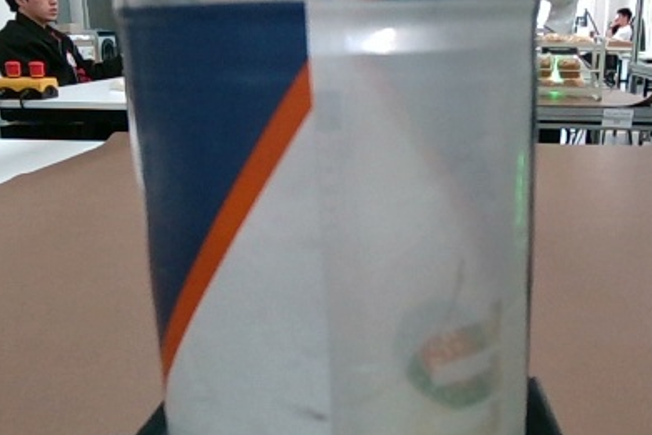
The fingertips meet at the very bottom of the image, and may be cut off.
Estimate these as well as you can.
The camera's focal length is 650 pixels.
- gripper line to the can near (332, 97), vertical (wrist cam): Up by 80 millimeters.
